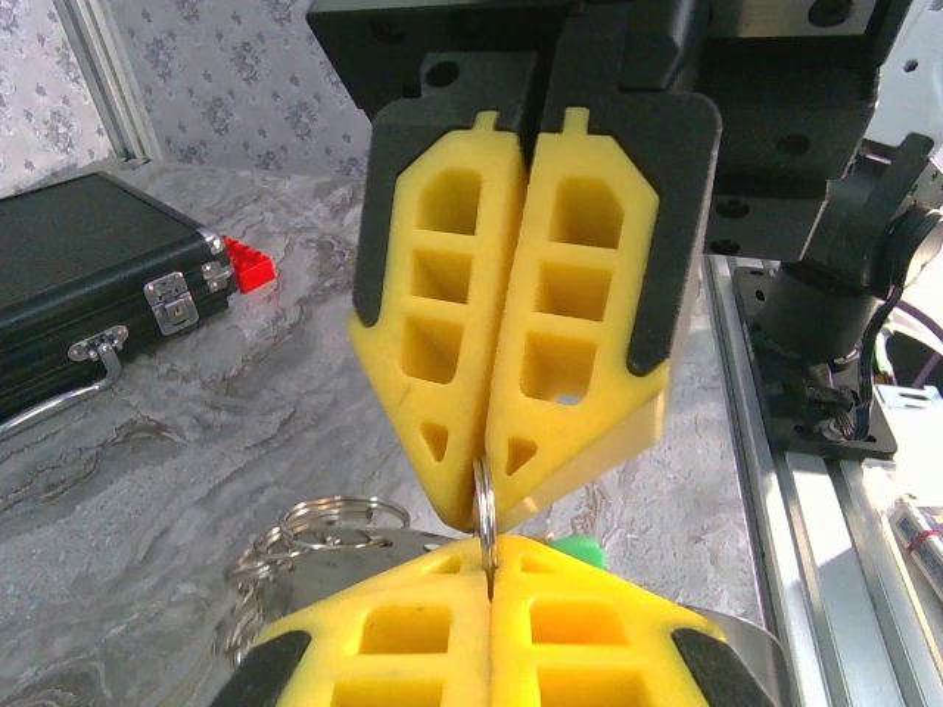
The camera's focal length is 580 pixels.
How far to go forward till I'm level with the black case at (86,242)?
~31.9 centimetres
left or right for the black case
left
